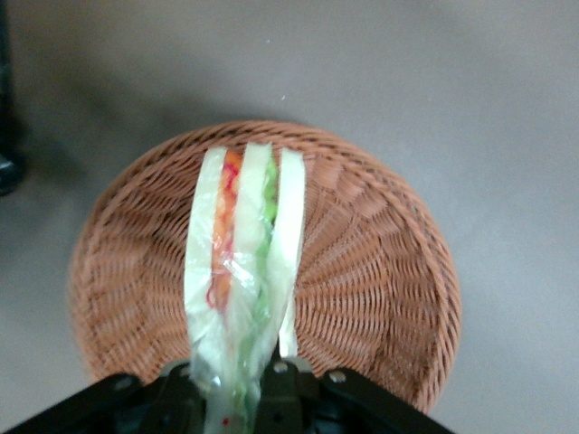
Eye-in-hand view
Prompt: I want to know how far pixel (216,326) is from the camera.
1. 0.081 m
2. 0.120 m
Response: 2

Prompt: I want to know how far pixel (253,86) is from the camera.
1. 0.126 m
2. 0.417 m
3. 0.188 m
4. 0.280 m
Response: 4

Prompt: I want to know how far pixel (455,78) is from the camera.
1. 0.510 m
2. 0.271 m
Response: 2

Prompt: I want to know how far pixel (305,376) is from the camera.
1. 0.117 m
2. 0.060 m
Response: 1

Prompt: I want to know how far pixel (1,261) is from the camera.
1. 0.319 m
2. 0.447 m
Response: 1

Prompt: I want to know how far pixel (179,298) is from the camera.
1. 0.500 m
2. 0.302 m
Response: 2

